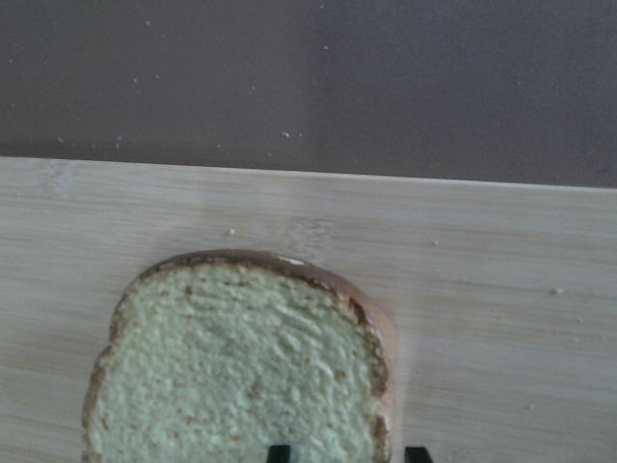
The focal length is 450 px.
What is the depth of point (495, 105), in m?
0.168
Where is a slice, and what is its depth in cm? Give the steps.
Position in the image: (241, 352)
Edges: (99, 356), (391, 356)
Apparent size = 391 - 99 = 292 px
True size ≈ 10.8 cm
Depth = focal length * true size / apparent size = 450 * 10.8 / 292 = 16.6 cm
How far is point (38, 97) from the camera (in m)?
0.208
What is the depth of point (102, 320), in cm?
18.7
